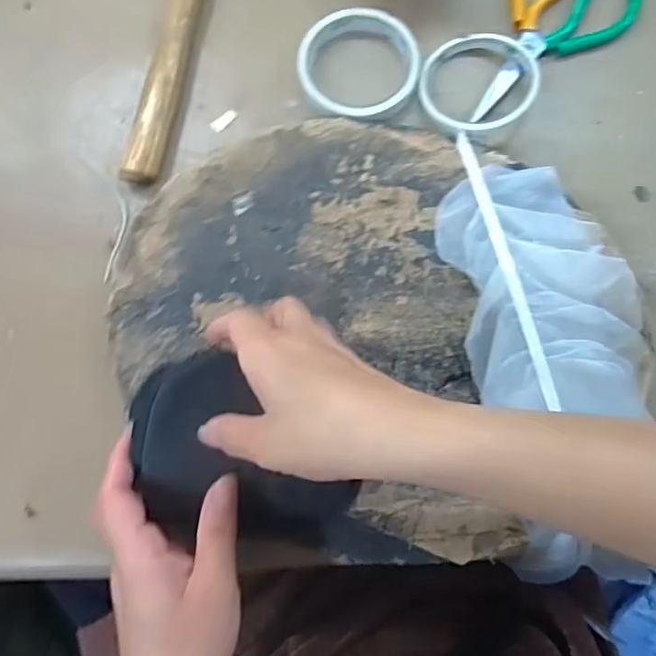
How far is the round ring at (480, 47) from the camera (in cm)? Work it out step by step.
Opposite edges: (418, 84), (540, 84)
Actual span ~ 9.2 cm
Apparent span = 540 - 418 = 122 px
Focal length ~ 550 px
Distance from the camera = focal length * actual span / apparent span = 550 * 9.2 / 122 = 41.5 cm
